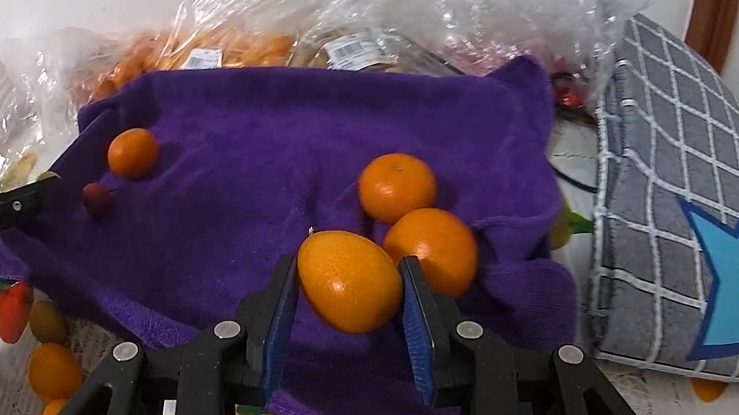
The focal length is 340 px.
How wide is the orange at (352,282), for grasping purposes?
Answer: About 1.1 inches
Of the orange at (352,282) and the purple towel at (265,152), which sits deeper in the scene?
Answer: The purple towel
